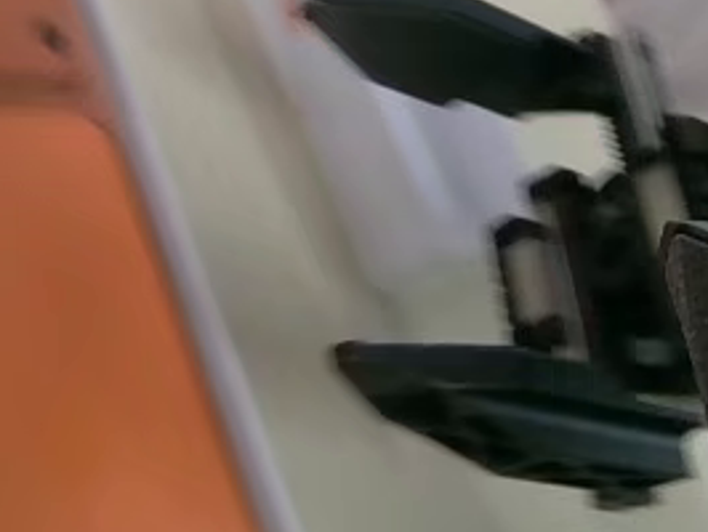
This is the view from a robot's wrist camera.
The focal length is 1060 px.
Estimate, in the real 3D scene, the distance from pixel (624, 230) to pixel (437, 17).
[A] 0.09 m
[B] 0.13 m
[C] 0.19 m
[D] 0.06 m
[D]

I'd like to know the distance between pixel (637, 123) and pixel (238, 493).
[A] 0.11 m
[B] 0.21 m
[A]

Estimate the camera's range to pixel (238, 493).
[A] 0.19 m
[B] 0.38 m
[A]

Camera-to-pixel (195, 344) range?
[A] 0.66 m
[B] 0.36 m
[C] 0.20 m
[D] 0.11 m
[C]

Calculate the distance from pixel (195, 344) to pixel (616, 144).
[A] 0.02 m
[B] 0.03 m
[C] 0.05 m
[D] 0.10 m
[D]

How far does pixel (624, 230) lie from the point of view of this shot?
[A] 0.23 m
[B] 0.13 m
[A]

